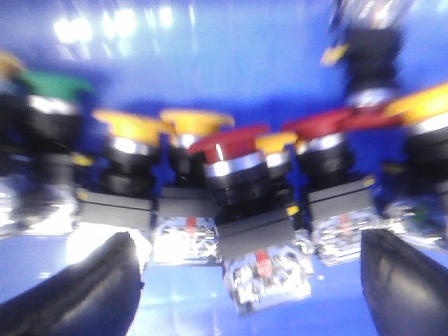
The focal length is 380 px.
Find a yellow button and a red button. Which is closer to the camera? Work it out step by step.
Yellow button: pixel (190, 122), depth ≈ 18.7 cm
Red button: pixel (228, 145), depth ≈ 16.3 cm
Depths: 16.3 < 18.7
Closer to the camera: red button
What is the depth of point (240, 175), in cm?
16.4
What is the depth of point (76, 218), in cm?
18.5
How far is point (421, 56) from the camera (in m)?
0.226
